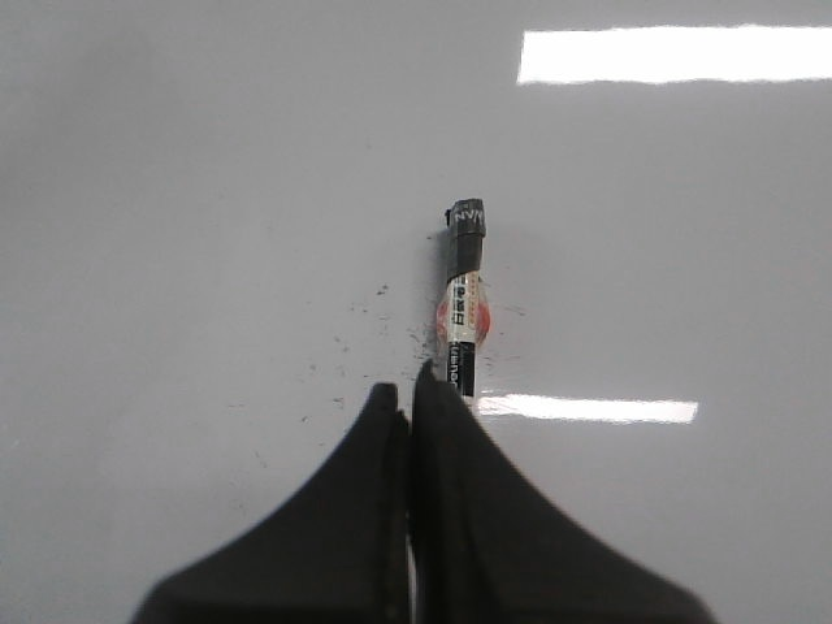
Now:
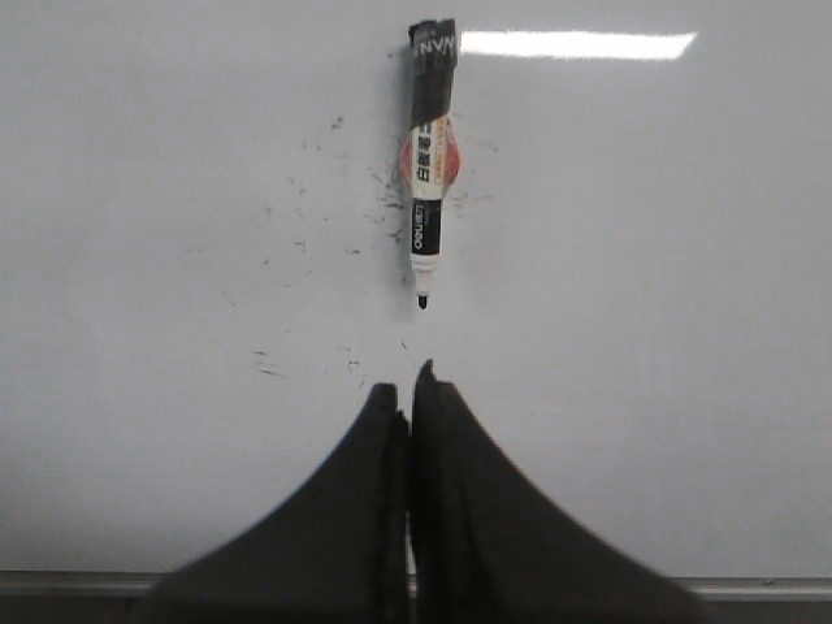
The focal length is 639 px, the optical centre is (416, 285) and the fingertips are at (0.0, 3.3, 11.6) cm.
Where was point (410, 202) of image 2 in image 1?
[445, 352]
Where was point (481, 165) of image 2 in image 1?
[510, 328]
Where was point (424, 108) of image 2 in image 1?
[458, 262]
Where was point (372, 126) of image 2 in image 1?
[412, 293]
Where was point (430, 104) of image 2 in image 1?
[464, 259]
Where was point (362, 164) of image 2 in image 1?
[402, 325]
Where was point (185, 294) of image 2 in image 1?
[219, 451]
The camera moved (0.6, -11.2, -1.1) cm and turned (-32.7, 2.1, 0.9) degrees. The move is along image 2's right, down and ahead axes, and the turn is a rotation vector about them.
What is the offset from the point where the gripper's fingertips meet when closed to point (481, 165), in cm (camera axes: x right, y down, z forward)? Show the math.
In image 1: (510, 328)
Lens distortion: small
Without the rotation = (510, 328) rotated by (32.7, -2.1, -0.9) degrees = (494, -68)
Parallax in y = -68 - 165 = -233 px
Pixels from centre = -68 - 285 = -353 px
Depth = (focal length · move down - pixels from centre · move ahead) / parallax = (639 · (-11.2) - (-353) · (-1.1)) / (-233) = (-7156.8 - 388.3) / (-233) = -7545.1 / (-233) = 32.4 cm
Right of the camera = (x - centre x) · depth / focal length = (481 - 416) · 32.4 / 639 = 3.3 cm
Down from the camera = (y - centre y) · depth / focal length = (165 - 285) · 32.4 / 639 = -6.1 cm
Offset = (right, down, depth) - fingertips = (3.3, -6.1, 32.4) - (0.0, 3.3, 11.6) = (3.3, -9.4, 20.8) cm
Is that point where the fingertips would close? no
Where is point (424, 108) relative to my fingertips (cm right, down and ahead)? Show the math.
In image 1: (458, 262)
Lens distortion: small
Without the rotation = (458, 262) rotated by (32.7, -2.1, -0.9) degrees = (437, -159)
Parallax in y = -159 - 108 = -267 px
Pixels from centre = -159 - 285 = -444 px
Depth = (focal length · move down - pixels from centre · move ahead) / parallax = (639 · (-11.2) - (-444) · (-1.1)) / (-267) = (-7156.8 - 488.4) / (-267) = -7645.2 / (-267) = 28.6 cm
Right of the camera = (x - centre x) · depth / focal length = (424 - 416) · 28.6 / 639 = 0.4 cm
Down from the camera = (y - centre y) · depth / focal length = (108 - 285) · 28.6 / 639 = -7.9 cm
Offset = (right, down, depth) - fingertips = (0.4, -7.9, 28.6) - (0.0, 3.3, 11.6) = (0.4, -11.2, 17.0) cm
Is that point where the fingertips would close? no
